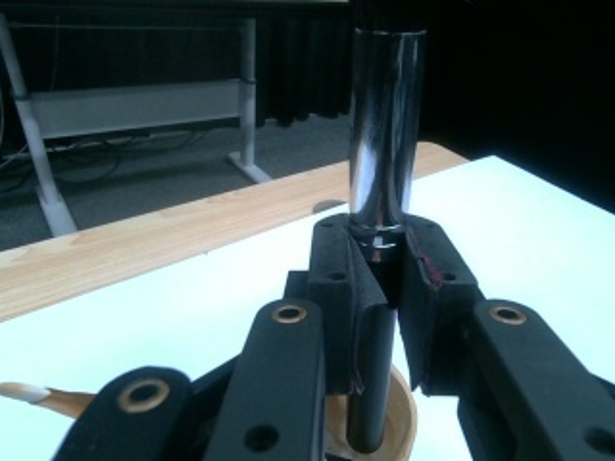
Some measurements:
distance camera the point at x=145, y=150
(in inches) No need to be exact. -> about 77 in
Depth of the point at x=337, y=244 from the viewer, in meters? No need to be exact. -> about 0.09 m
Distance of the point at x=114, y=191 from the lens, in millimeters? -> about 1656 mm
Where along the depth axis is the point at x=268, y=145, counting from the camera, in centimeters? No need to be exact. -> about 222 cm
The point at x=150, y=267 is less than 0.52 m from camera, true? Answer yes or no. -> yes
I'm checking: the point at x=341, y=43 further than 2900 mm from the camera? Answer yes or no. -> no
